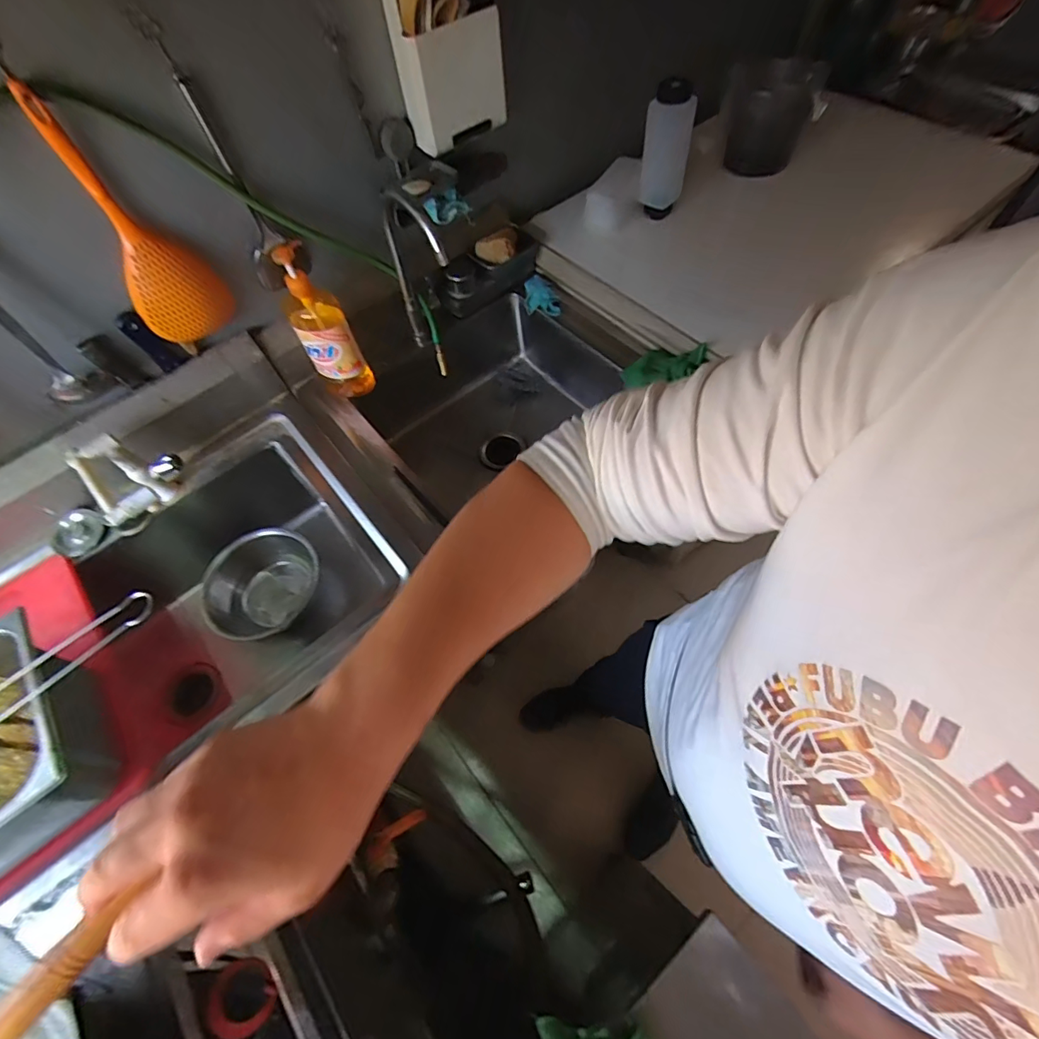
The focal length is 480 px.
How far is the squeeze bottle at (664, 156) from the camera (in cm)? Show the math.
Endpoints: (677, 76), (653, 218)
True span ≈ 27.8 cm
Span in the image = √((677 - 653)² + (218 - 76)²) = 144 px
Depth = focal length × true span / span in the image = 480 × 27.8 / 144 = 92.7 cm
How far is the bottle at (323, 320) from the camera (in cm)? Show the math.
Endpoints: (277, 244), (361, 396)
True span ≈ 30.7 cm
Span in the image = √((361 - 277)² + (396 - 244)²) = 174 px
Depth = focal length × true span / span in the image = 480 × 30.7 / 174 = 84.7 cm
